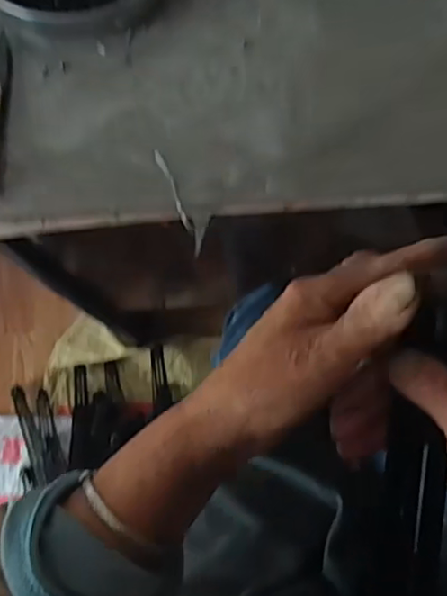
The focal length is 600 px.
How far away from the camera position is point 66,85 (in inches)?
15.62

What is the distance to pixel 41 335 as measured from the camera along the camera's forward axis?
1206 millimetres

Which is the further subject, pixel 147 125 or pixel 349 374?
pixel 147 125

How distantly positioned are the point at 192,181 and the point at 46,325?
917mm

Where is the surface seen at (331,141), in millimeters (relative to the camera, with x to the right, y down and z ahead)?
(68, -97, 367)

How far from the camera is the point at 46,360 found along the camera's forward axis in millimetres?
1189

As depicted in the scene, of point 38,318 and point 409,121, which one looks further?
point 38,318

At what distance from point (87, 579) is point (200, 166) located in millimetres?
235

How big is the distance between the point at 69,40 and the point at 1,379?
0.89 meters

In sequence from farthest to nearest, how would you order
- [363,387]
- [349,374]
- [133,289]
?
[133,289] → [363,387] → [349,374]

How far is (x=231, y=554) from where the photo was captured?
1.555ft

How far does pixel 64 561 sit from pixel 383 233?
961 millimetres

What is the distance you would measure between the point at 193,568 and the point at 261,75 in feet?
1.22

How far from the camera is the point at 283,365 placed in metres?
0.27

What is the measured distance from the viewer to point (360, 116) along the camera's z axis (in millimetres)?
365

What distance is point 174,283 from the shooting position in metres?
1.15

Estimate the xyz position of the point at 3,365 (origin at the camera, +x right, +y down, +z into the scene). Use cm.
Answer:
(-41.0, 12.6, 117.8)

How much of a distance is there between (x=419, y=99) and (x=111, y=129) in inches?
7.74

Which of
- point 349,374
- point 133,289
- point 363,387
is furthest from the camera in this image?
point 133,289

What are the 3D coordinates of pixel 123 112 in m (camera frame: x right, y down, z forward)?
(-0.062, -0.118, 0.390)

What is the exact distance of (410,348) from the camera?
0.982 feet

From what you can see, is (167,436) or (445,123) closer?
(167,436)

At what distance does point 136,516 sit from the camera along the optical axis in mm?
277
